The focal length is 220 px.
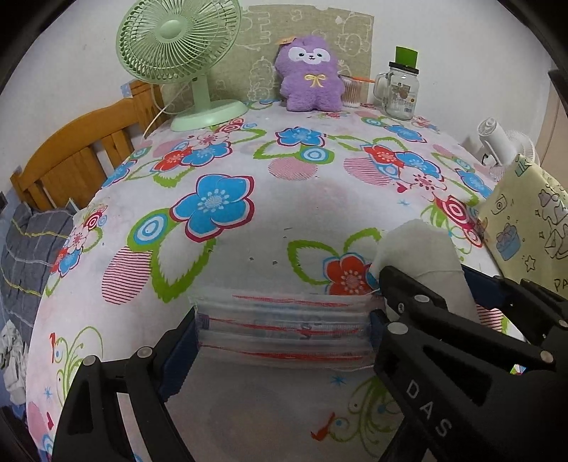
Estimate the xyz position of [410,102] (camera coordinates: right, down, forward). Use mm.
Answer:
(283, -330, 355)

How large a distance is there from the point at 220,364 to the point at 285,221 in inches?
4.61

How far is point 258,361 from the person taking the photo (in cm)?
9.9

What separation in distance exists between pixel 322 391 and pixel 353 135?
1.096ft

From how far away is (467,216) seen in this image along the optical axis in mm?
182

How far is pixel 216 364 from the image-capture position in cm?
10.7

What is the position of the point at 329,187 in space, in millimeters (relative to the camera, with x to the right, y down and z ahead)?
(43, -60, 206)

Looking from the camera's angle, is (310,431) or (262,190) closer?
(310,431)

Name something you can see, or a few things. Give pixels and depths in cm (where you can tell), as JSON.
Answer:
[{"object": "pillow", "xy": [422, 249], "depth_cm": 10.7}, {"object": "swab pot", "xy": [351, 92], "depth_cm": 40.4}, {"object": "purple plush toy", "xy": [309, 78], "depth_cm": 34.0}, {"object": "clear pleated packet", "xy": [284, 320]}, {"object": "green desk fan", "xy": [178, 53]}, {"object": "glass jar mug", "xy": [401, 92]}]

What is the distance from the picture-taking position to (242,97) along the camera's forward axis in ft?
1.519

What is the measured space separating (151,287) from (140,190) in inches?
6.05

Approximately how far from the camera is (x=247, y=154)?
25.6 cm

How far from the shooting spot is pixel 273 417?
0.088 meters

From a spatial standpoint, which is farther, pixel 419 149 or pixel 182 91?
pixel 182 91

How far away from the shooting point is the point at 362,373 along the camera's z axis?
0.332 feet

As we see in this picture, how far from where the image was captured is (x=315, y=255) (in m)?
0.154

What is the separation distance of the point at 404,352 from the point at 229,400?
0.305 feet

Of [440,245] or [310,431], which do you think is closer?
[310,431]
